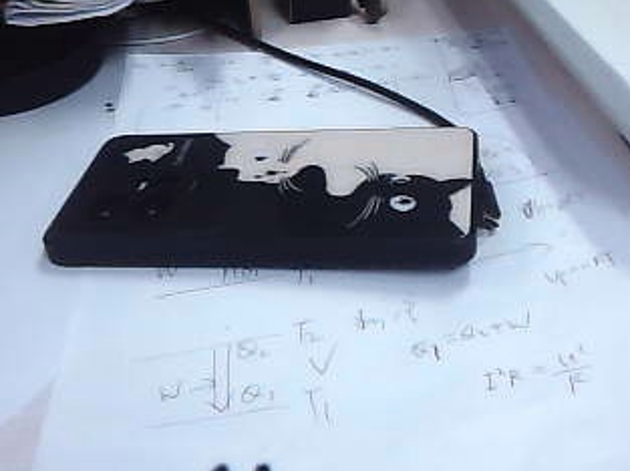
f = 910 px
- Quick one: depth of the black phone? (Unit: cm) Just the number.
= 36
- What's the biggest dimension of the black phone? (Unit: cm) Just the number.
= 17
